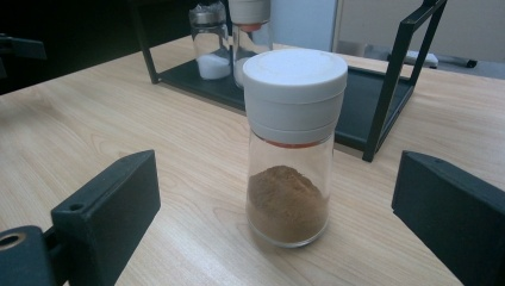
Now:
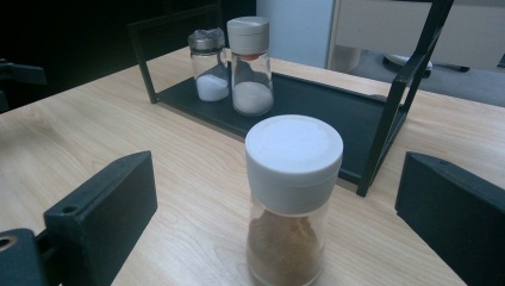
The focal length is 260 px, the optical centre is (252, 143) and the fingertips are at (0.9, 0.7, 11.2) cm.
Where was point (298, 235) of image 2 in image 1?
[300, 186]
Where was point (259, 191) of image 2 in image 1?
[257, 120]
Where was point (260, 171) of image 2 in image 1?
[258, 88]
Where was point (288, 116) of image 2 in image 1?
[289, 50]
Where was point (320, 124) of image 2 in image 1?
[323, 53]
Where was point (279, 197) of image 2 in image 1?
[279, 120]
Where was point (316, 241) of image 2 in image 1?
[320, 191]
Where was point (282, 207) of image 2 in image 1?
[282, 134]
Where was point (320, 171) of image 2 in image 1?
[325, 83]
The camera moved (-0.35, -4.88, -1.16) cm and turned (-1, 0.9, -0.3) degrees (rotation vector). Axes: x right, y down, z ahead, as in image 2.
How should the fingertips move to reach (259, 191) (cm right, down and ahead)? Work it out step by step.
Match in image 1: (257, 120)
Lens distortion: small
With the camera's turn undone = (257, 120) rotated by (1, -0.9, 0.3) degrees = (253, 115)
Disparity in y = 115 - 191 = -76 px
Pixels from centre = 115 - 143 = -28 px
Depth = (focal length * move down - pixels from centre * move ahead) / disparity = (260 * (-4.88) - (-28) * (-1.16)) / (-76) = (-1268.8 - 32.48) / (-76) = -1301.28 / (-76) = 17.1 cm
Right of the camera = (x - centre x) * depth / focal length = (259 - 252) * 17.1 / 260 = 0.5 cm
Down from the camera = (y - centre y) * depth / focal length = (191 - 143) * 17.1 / 260 = 3.2 cm
From the fingertips = (right, down, depth) - fingertips = (0.5, 3.2, 17.1) - (0.9, 0.7, 11.2) = (-0.4, 2.5, 5.9) cm
Between the fingers? no
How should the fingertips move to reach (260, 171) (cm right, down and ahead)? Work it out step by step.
Match in image 1: (258, 88)
Lens distortion: small
With the camera's turn undone = (258, 88) rotated by (1, -0.9, 0.3) degrees = (254, 83)
Disparity in y = 83 - 171 = -88 px
Pixels from centre = 83 - 143 = -60 px
Depth = (focal length * move down - pixels from centre * move ahead) / disparity = (260 * (-4.88) - (-60) * (-1.16)) / (-88) = (-1268.8 - 69.6) / (-88) = -1338.4 / (-88) = 15.2 cm
Right of the camera = (x - centre x) * depth / focal length = (260 - 252) * 15.2 / 260 = 0.5 cm
Down from the camera = (y - centre y) * depth / focal length = (171 - 143) * 15.2 / 260 = 1.6 cm
From the fingertips = (right, down, depth) - fingertips = (0.5, 1.6, 15.2) - (0.9, 0.7, 11.2) = (-0.4, 0.9, 4.0) cm
Between the fingers? no
